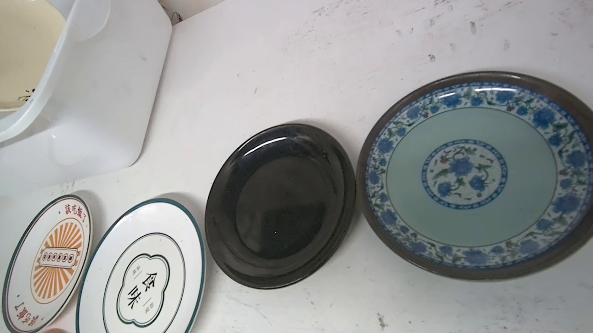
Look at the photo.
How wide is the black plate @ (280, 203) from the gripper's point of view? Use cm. The black plate @ (280, 203): about 14.6 centimetres.
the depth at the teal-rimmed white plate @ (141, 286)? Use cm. Looks like 34.3 centimetres.
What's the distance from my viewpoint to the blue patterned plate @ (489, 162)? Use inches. The depth is 9.1 inches.
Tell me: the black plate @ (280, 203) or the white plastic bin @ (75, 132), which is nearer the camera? It's the black plate.
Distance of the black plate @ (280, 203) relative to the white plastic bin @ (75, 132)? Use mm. My estimate is 240 millimetres.
